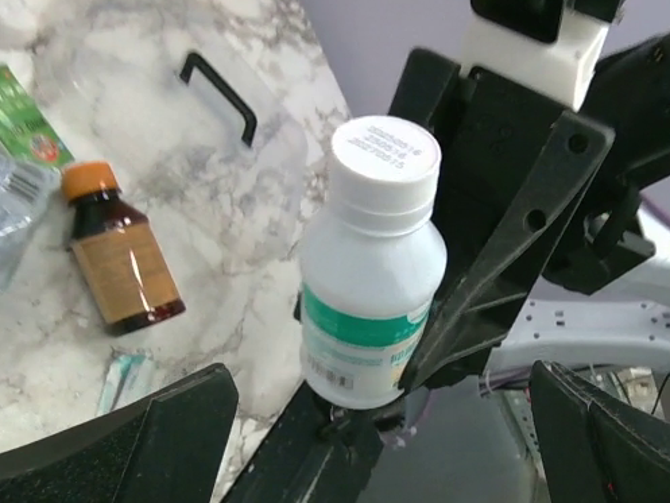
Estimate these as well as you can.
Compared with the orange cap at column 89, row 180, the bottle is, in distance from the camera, closer.
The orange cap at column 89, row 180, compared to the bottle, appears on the left side in the image.
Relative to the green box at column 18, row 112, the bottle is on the right in the image.
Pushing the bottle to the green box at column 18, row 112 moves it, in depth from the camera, farther
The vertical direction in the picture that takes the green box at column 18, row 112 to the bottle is down.
